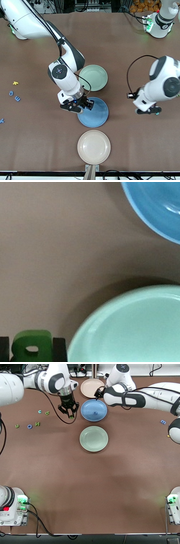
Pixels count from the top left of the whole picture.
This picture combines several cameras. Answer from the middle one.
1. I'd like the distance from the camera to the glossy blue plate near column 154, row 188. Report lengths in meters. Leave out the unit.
0.266
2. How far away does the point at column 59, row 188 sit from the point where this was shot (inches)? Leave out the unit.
10.1
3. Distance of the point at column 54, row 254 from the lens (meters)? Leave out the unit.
0.286
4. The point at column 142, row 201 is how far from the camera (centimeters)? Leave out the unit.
25.9
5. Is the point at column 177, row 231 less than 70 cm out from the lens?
Yes
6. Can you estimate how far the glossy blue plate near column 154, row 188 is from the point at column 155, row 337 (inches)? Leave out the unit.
7.0
